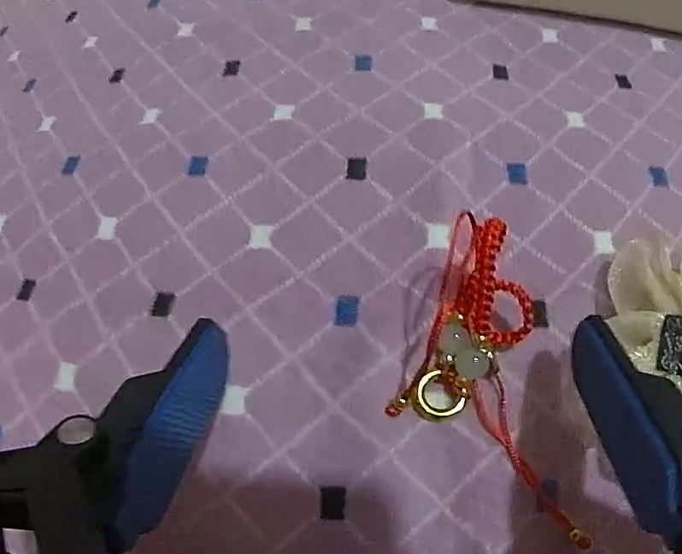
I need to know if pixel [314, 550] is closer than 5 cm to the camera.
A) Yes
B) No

B

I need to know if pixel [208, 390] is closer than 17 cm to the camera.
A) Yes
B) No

A

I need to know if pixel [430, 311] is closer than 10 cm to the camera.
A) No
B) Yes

A

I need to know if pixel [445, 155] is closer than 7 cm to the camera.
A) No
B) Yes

A

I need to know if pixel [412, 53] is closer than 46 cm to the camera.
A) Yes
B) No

A

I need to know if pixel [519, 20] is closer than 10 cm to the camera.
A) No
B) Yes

A

